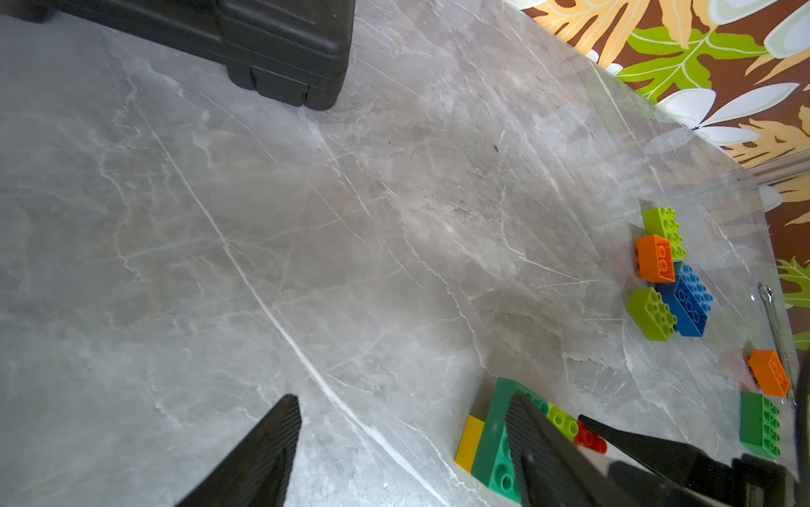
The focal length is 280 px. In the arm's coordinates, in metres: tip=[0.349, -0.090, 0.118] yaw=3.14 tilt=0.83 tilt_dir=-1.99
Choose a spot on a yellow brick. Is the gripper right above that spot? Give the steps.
Yellow brick: pixel (471, 439)
Spot straight below the gripper: (338, 374)
Offset right in the image ≈ 0.097 m
Offset up in the image ≈ -0.046 m
Image right, in the arm's axes = (cos(yaw), sin(yaw)) = (cos(3.14), sin(3.14)) = (-1.000, 0.002)
Image up, in the arm's axes = (-sin(yaw), cos(yaw)) = (-0.002, -1.000)
Move = offset right × image right + offset up × image up = 0.097 × (-1.000, 0.002) + (-0.046) × (-0.002, -1.000) = (-0.097, 0.046) m
Goal = tip + move = (0.349, -0.090) + (-0.097, 0.046) = (0.252, -0.044) m
Length of the move = √((-0.097)² + 0.046²) = 0.107 m
Lined up (within 0.02 m)? 0.107 ≥ 0.02, so no
